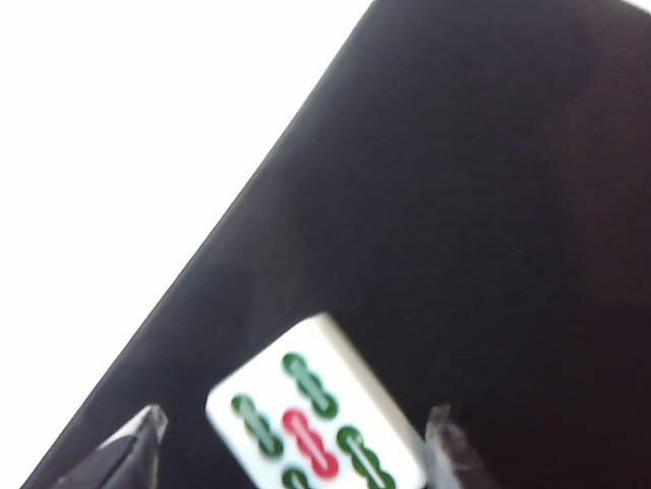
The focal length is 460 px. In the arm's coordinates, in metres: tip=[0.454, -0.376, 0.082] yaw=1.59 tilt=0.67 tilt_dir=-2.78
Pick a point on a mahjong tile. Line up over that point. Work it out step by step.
Mahjong tile: at (308, 420)
Spot straight below the gripper: (300, 421)
Gap right in the image ≈ 0.002 m
Gap up in the image ≈ 0.001 m
Image right, in the arm's axes = (cos(yaw), sin(yaw)) = (cos(1.59), sin(1.59)) = (-0.019, 1.000)
Image up, in the arm's axes = (-sin(yaw), cos(yaw)) = (-1.000, -0.019)
Move = gap right × image right + gap up × image up = 0.002 × (-0.019, 1.000) + 0.001 × (-1.000, -0.019) = (-0.001, 0.002) m
Goal = tip + move = (0.454, -0.376) + (-0.001, 0.002) = (0.453, -0.374) m
Length of the move = √((-0.001)² + 0.002²) = 0.002 m
Lined up before the move (within 0.02 m)? 0.002 < 0.02, so yes
